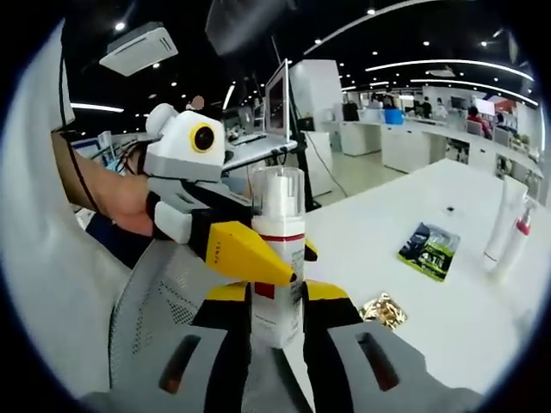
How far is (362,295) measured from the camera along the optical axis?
0.785ft

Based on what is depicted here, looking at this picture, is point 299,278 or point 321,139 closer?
point 299,278

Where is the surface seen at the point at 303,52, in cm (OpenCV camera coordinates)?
(66.2, -373.2, 334.9)

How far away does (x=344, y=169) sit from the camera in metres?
2.90

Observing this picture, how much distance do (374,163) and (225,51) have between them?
121.46 inches

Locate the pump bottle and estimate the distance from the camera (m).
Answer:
[287,227], 0.094 m

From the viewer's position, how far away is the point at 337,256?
1.093 feet

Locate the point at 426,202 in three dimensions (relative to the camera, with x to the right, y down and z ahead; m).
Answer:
(0.443, -0.001, 0.404)

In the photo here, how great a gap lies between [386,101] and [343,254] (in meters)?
5.33

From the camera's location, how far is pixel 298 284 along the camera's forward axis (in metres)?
0.10

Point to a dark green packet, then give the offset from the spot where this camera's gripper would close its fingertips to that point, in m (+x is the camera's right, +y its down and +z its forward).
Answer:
(430, 250), offset (0.296, 0.041, 0.132)

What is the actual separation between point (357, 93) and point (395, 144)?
3.39m

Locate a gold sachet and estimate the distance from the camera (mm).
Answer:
(384, 311), 199 mm

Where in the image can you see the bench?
(448, 317)

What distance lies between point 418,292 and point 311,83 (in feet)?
15.97

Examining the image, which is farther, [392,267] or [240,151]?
[240,151]

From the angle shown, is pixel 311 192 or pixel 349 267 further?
pixel 311 192

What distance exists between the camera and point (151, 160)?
13.1cm

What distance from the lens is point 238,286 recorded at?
0.09 meters

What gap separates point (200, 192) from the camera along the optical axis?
0.518 ft

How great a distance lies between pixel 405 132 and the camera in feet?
6.66
